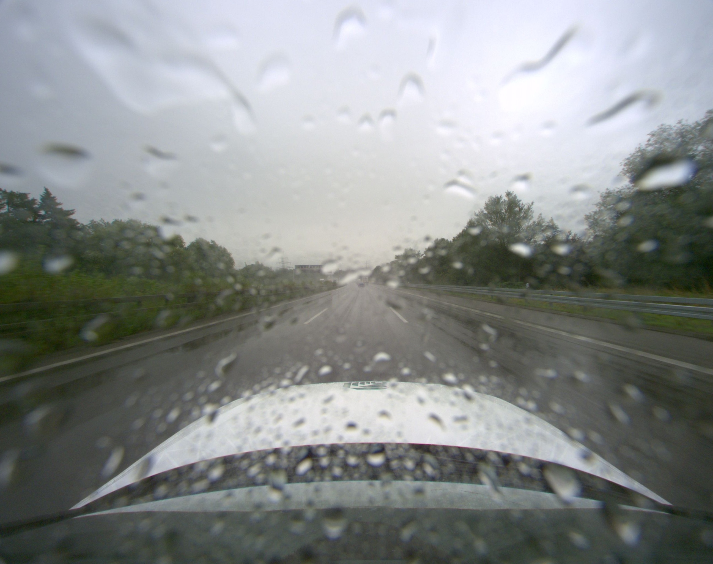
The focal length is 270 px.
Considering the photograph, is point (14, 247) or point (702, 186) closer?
point (702, 186)

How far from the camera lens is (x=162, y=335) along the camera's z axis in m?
8.13

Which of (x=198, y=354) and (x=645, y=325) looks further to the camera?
(x=198, y=354)

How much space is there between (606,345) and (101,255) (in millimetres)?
62736

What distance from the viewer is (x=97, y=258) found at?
4396 centimetres

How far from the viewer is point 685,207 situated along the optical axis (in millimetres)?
15462

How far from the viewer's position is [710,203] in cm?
1683

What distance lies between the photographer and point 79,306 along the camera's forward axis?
285 inches

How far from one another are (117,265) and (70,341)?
5419 centimetres

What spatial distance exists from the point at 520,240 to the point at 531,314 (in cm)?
2315

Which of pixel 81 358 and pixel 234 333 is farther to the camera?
pixel 234 333

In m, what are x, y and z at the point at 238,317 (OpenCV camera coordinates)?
(-5.66, 1.69, 12.22)

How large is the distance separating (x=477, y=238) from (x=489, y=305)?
83.6ft

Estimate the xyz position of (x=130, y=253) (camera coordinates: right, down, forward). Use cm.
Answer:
(-3834, -442, 4428)

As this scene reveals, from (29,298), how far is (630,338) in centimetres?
1448

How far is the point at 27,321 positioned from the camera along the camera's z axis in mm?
5986

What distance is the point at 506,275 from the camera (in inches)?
1419

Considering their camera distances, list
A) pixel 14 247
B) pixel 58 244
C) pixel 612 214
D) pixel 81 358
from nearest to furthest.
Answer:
pixel 81 358, pixel 612 214, pixel 14 247, pixel 58 244

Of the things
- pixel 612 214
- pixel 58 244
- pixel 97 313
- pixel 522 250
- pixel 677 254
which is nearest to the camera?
pixel 97 313

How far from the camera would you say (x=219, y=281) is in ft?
46.0

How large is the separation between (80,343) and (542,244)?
132 ft

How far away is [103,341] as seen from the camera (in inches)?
287

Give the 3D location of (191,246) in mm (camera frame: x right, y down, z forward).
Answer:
(-41701, -8155, 65571)
